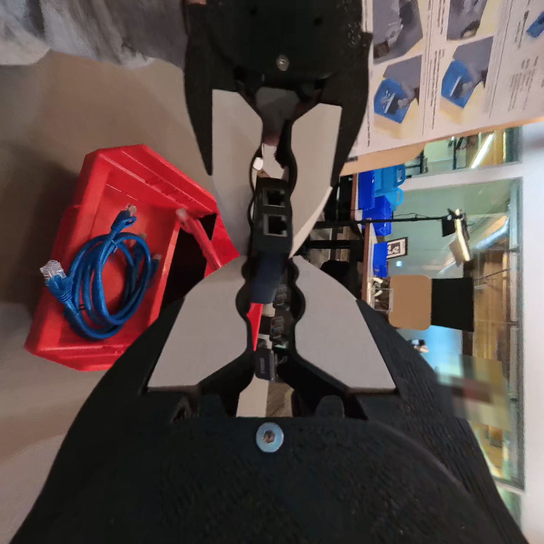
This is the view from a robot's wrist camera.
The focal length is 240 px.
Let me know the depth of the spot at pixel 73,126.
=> Estimated at 10.5 in.
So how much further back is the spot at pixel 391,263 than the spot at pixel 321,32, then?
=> Roughly 136.5 in.
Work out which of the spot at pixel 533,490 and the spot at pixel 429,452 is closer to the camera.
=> Looks like the spot at pixel 429,452.
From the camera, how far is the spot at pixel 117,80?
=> Estimated at 12.0 in.
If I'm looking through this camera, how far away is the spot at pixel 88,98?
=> 10.9 in, roughly.
